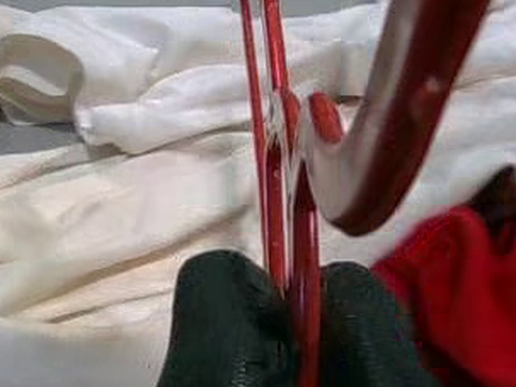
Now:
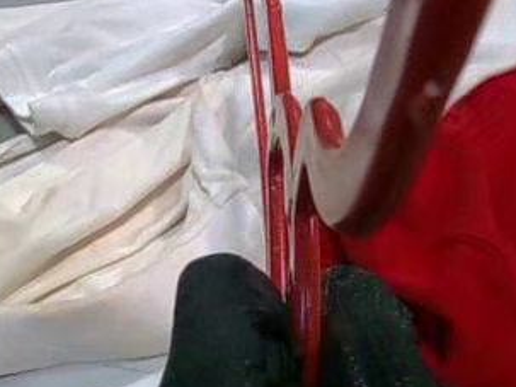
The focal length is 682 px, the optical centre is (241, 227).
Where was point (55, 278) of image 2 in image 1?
[79, 301]
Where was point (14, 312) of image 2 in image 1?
[21, 329]
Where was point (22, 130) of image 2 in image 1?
[80, 139]
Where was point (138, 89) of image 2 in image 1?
[211, 116]
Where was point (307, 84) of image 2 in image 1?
hidden
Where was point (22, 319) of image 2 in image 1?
[28, 338]
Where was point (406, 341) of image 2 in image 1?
on the gripper
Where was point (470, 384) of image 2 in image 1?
out of view
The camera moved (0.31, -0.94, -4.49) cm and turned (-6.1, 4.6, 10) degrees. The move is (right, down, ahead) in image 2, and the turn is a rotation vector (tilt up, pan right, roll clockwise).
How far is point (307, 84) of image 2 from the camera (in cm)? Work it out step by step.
In image 1: hidden, so can't triangulate
Depth by eye ≈ 33.6 cm
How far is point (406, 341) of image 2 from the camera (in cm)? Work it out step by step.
In image 1: it moves with the camera, so can't triangulate
Depth by eye ≈ 7.3 cm
